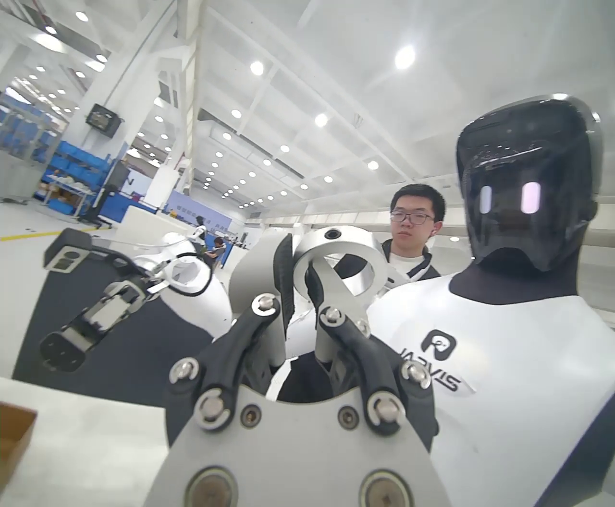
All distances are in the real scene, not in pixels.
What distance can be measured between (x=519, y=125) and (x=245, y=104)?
6851 mm

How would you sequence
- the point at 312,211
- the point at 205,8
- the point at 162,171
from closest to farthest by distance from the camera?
1. the point at 205,8
2. the point at 162,171
3. the point at 312,211

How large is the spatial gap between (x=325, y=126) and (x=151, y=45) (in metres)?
4.066

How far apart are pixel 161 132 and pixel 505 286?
28.825ft

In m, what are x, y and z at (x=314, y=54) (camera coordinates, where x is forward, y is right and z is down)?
(3.928, 0.267, -3.616)

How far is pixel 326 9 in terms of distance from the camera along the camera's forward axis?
10.641ft

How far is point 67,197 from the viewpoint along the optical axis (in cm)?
447.6

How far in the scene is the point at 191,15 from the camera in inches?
155.39

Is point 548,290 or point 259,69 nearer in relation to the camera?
point 548,290

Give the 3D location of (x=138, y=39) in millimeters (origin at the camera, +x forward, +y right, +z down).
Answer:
(4252, -3305, -4435)

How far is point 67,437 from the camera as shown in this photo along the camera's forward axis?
1.262 ft

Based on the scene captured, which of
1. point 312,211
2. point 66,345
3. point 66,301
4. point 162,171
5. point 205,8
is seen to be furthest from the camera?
point 312,211

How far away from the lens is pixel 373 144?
516.0 centimetres

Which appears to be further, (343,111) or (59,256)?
(343,111)

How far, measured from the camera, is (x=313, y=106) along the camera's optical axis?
5.001 meters

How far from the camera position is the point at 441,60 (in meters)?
3.270

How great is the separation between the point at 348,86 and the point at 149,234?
15.634ft

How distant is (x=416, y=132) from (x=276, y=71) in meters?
3.150

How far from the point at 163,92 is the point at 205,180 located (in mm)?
2661

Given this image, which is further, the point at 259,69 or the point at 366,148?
the point at 366,148

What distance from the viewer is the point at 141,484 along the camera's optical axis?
0.371 m

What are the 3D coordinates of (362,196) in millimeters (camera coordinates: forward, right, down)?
(7151, 1974, -1893)

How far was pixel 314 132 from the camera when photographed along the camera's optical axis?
18.536 feet
